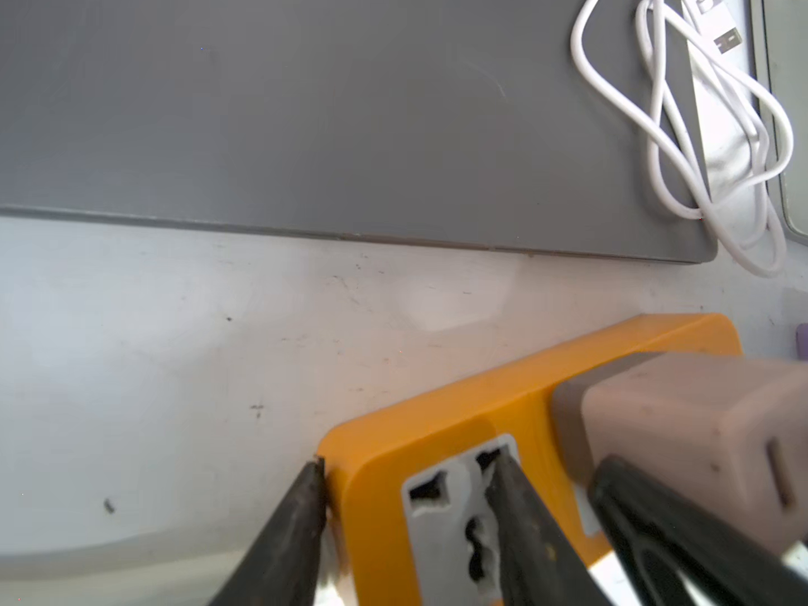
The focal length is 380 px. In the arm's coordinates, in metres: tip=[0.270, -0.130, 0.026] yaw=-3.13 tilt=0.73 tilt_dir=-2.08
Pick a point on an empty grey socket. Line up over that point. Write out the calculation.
Empty grey socket: at (445, 510)
Going straight down, the gripper lands at: (404, 476)
Error right in the picture ≈ 0.006 m
Error up in the picture ≈ -0.004 m
Picture right, in the arm's axes = (cos(yaw), sin(yaw)) = (cos(-3.13), sin(-3.13)) = (-1.000, -0.012)
Picture up, in the arm's axes = (-sin(yaw), cos(yaw)) = (0.012, -1.000)
Move = error right × picture right + error up × picture up = 0.006 × (-1.000, -0.012) + (-0.004) × (0.012, -1.000) = (-0.006, 0.004) m
Goal = tip + move = (0.270, -0.130) + (-0.006, 0.004) = (0.264, -0.126) m
Length of the move = √((-0.006)² + 0.004²) = 0.007 m
Lined up before the move (within 0.02 m)? 0.007 < 0.02, so yes
